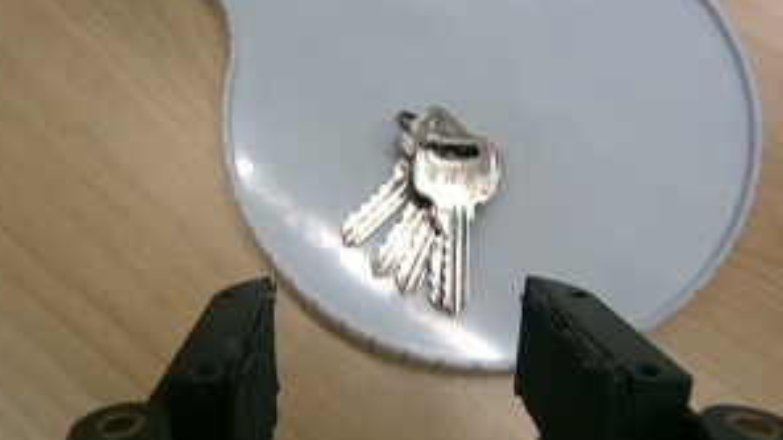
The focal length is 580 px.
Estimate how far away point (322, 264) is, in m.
0.172
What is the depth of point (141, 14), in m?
0.211
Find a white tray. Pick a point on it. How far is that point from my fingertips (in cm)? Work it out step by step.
Where the fingertips would meet: pixel (395, 322), depth ~ 11.2 cm
White tray: pixel (610, 90), depth ~ 18.3 cm
Ahead = object depth - fingertip depth = 18.3 - 11.2 = 7.1 cm
Right of the fingertips ~ 7.5 cm
Down from the fingertips ~ -7.0 cm
Straight-line distance = sqrt(ahead**2 + right**2 + down**2) = sqrt(7.1**2 + 7.5**2 + (-7.0)**2) = 12.5 cm
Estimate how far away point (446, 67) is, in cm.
18.6
